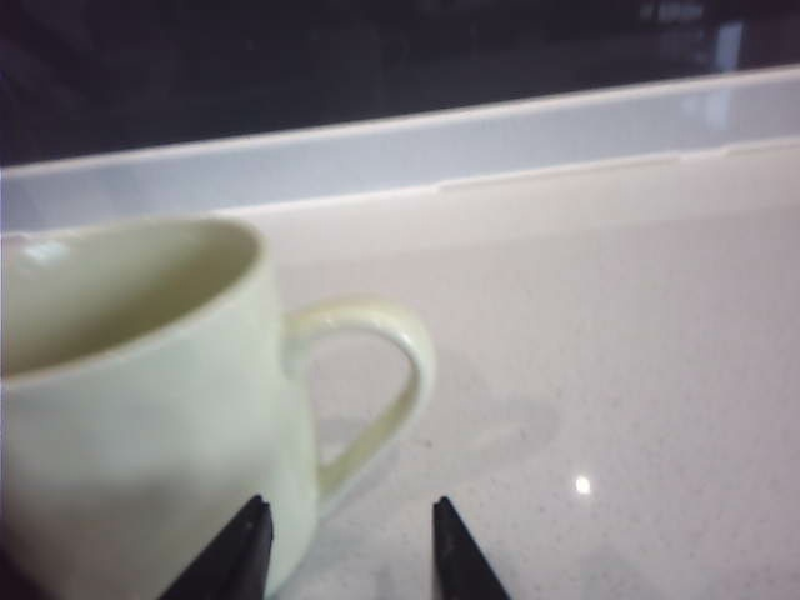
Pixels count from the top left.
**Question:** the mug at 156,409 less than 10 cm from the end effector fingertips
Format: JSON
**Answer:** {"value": true}

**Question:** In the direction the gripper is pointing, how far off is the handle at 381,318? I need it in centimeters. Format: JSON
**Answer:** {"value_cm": 5.4}

